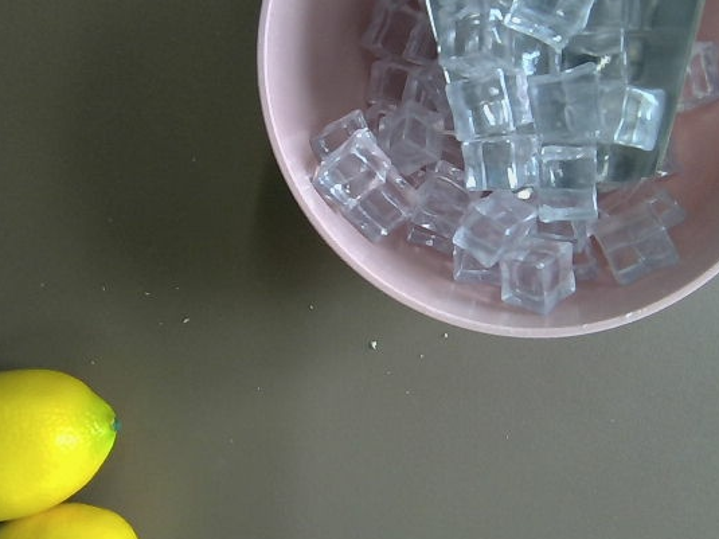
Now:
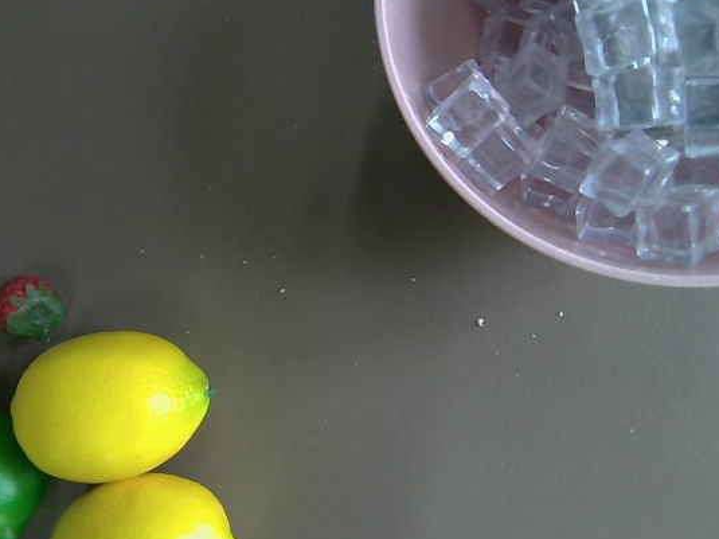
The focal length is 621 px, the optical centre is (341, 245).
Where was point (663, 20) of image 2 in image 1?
[520, 95]
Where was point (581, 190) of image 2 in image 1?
[454, 240]
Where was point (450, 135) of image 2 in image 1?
[339, 187]
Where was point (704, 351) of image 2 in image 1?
[569, 364]
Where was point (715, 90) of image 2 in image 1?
[565, 159]
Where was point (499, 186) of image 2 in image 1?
[384, 231]
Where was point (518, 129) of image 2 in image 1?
[399, 180]
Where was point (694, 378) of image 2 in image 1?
[560, 388]
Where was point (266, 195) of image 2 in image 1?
[167, 227]
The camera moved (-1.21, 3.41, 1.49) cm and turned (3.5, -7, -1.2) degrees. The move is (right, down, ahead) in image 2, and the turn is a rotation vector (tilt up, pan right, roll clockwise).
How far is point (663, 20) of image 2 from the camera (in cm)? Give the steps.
In image 1: (520, 95)
Lens distortion: small
Without the rotation = (520, 95) rotated by (-3.5, 7, 1.2) degrees = (606, 134)
Shift in y = 134 - 20 = 114 px
Pixels from centre = 134 - 245 = -111 px
Depth = (focal length * move down - pixels from centre * move ahead) / shift = (621 * 3.41 - (-111) * 1.49) / 114 = (2117.61 - (-165.39)) / 114 = 2283 / 114 = 20.0 cm
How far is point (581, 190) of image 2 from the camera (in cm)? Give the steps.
In image 1: (454, 240)
Lens distortion: small
Without the rotation = (454, 240) rotated by (-3.5, 7, 1.2) degrees = (535, 282)
Shift in y = 282 - 190 = 92 px
Pixels from centre = 282 - 245 = 37 px
Depth = (focal length * move down - pixels from centre * move ahead) / shift = (621 * 3.41 - 37 * 1.49) / 92 = (2117.61 - 55.13) / 92 = 2062.48 / 92 = 22.4 cm
